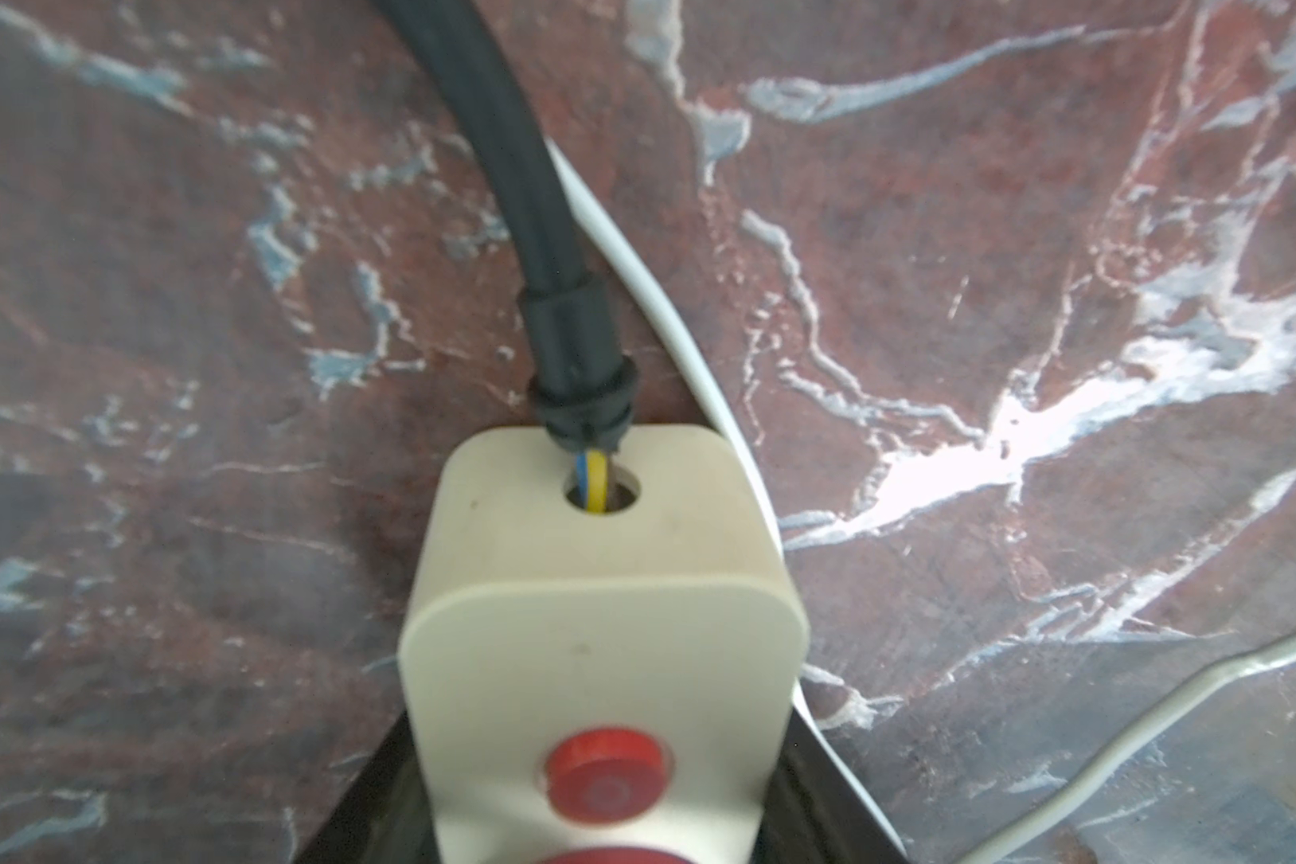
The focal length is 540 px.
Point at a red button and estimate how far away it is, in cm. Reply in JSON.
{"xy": [604, 772], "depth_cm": 6.6}
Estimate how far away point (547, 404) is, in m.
0.064
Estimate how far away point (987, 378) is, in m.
0.092
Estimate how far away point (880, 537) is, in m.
0.105
